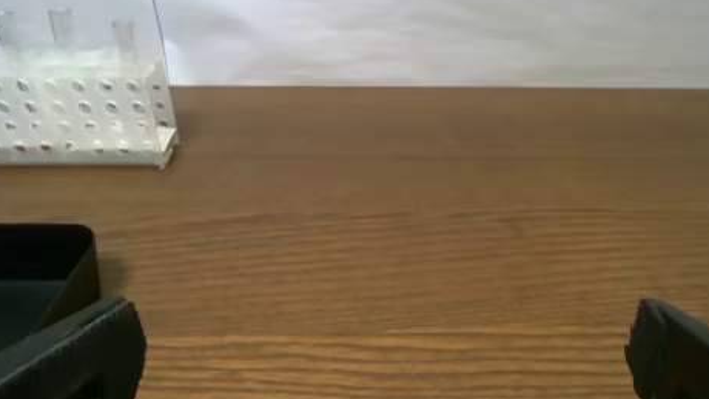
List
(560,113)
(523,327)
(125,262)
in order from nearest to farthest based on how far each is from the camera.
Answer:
1. (523,327)
2. (125,262)
3. (560,113)

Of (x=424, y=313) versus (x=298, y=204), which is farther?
(x=298, y=204)

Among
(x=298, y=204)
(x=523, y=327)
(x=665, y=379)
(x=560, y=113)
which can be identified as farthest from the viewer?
(x=560, y=113)

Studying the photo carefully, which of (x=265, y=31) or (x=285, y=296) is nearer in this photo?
(x=285, y=296)

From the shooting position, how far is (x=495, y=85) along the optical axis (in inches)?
24.83

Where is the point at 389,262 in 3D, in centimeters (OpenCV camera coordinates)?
(2.6, 4.5, 36.4)

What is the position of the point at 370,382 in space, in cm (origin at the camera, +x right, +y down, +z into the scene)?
(1.0, 10.2, 28.5)

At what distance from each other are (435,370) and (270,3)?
448 millimetres

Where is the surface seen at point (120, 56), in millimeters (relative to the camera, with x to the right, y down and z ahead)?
(-204, -126, 448)

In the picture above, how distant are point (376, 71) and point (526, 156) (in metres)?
0.225

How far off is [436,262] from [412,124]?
21.9 centimetres

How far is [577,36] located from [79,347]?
2.106ft

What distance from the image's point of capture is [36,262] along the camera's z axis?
1.115 ft

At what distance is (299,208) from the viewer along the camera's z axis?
41.9 cm

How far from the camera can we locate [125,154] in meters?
0.463

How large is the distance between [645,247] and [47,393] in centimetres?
40.4

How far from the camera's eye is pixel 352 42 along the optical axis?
1.957ft

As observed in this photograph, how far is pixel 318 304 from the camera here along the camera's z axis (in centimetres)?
33.3

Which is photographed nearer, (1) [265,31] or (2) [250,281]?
(2) [250,281]

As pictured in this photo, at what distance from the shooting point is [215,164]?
47.6 centimetres

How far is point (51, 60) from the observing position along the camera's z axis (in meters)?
0.441

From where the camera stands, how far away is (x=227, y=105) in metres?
0.578

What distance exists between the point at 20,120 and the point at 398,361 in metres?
0.385
